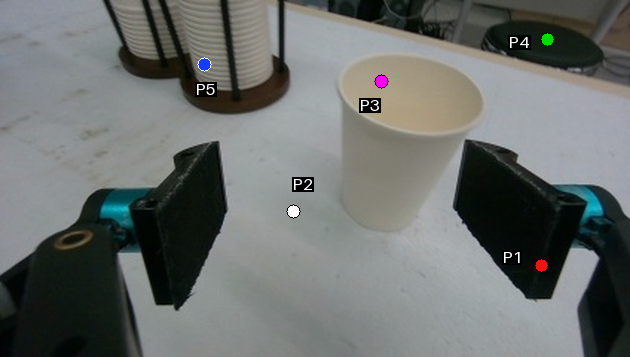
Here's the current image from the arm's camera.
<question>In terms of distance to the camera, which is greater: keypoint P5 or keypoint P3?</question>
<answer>keypoint P5</answer>
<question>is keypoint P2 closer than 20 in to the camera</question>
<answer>yes</answer>
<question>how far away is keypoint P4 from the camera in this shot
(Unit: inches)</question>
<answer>37.0 in</answer>
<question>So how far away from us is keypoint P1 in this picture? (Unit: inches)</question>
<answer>2.9 in</answer>
